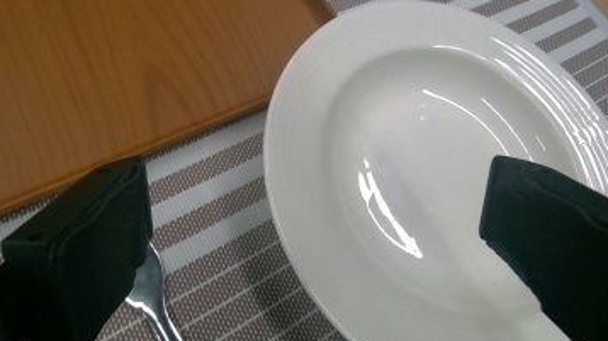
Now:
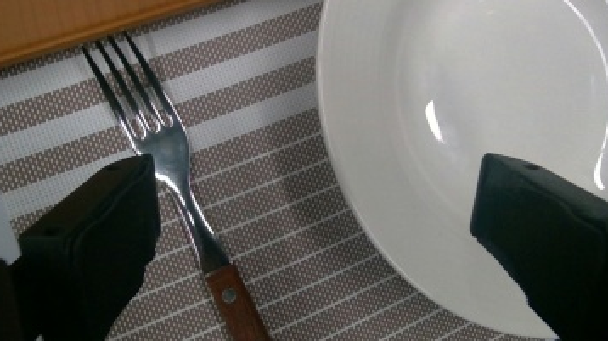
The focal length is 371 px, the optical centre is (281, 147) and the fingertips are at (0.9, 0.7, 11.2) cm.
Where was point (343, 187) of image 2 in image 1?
[305, 283]
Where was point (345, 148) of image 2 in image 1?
[301, 246]
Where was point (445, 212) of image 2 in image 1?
[405, 294]
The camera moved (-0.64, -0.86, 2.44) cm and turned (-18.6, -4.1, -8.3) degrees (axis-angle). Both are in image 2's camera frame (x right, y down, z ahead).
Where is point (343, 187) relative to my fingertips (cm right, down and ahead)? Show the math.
Match in image 1: (305, 283)
Lens distortion: small
Without the rotation = (305, 283) rotated by (18.6, 4.1, 8.3) degrees = (319, 161)
Parallax in y = 161 - 187 = -26 px
Pixels from centre = 161 - 147 = 14 px
Depth = (focal length · move down - pixels from centre · move ahead) / parallax = (371 · (-0.86) - 14 · 2.44) / (-26) = (-319.06 - 34.16) / (-26) = -353.22 / (-26) = 13.6 cm
Right of the camera = (x - centre x) · depth / focal length = (343 - 281) · 13.6 / 371 = 2.3 cm
Down from the camera = (y - centre y) · depth / focal length = (187 - 147) · 13.6 / 371 = 1.5 cm
From the fingertips = (right, down, depth) - fingertips = (2.3, 1.5, 13.6) - (0.9, 0.7, 11.2) = (1.4, 0.8, 2.4) cm
Between the fingers? no
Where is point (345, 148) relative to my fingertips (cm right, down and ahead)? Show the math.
Match in image 1: (301, 246)
Lens distortion: small
Without the rotation = (301, 246) rotated by (18.6, 4.1, 8.3) degrees = (321, 128)
Parallax in x = 321 - 345 = -24 px
Pixels from centre = 321 - 281 = 40 px
Depth = (focal length · move right - pixels from centre · move ahead) / parallax = (371 · (-0.64) - 40 · 2.44) / (-24) = (-237.44 - 97.6) / (-24) = -335.04 / (-24) = 14.0 cm
Right of the camera = (x - centre x) · depth / focal length = (345 - 281) · 14.0 / 371 = 2.4 cm
Down from the camera = (y - centre y) · depth / focal length = (148 - 147) · 14.0 / 371 = 0.0 cm
From the fingertips = (right, down, depth) - fingertips = (2.4, 0.0, 14.0) - (0.9, 0.7, 11.2) = (1.5, -0.7, 2.8) cm
Between the fingers? no
